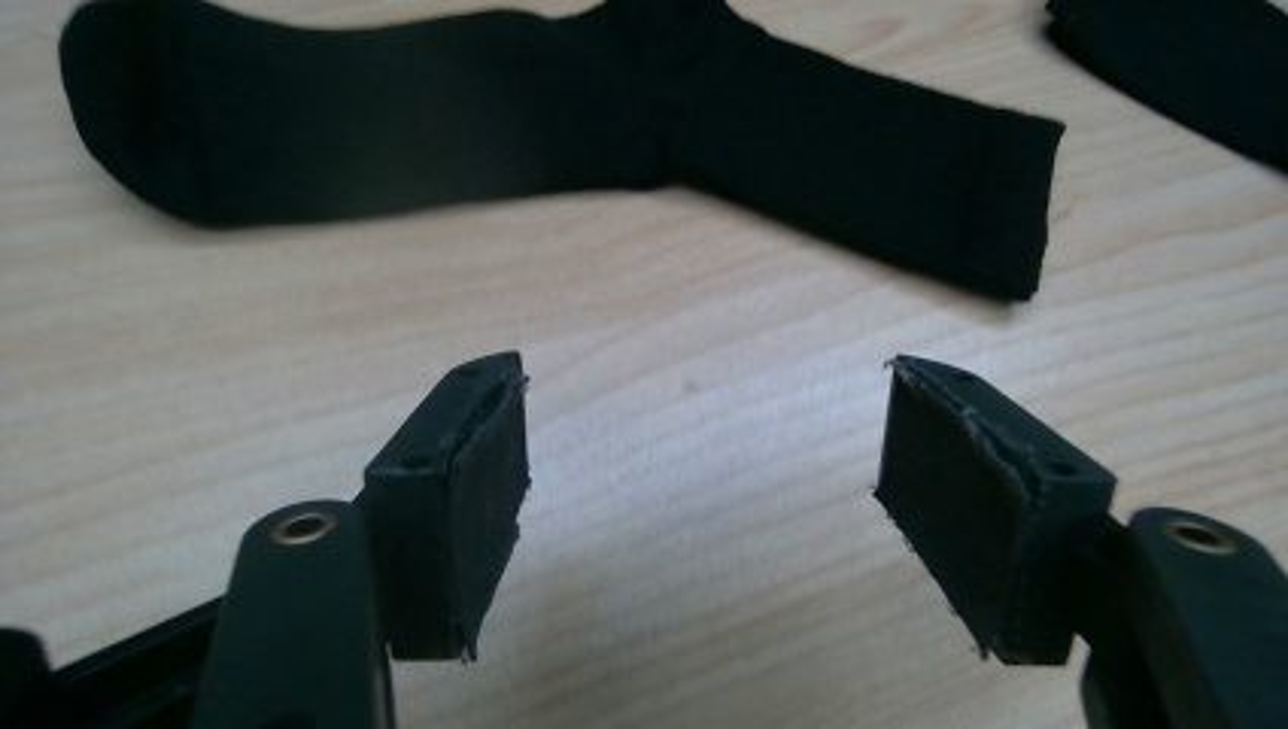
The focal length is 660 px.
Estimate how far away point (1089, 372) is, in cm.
15.4
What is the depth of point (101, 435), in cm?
13.6
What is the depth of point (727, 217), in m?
0.175
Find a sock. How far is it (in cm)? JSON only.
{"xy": [262, 123], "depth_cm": 17.7}
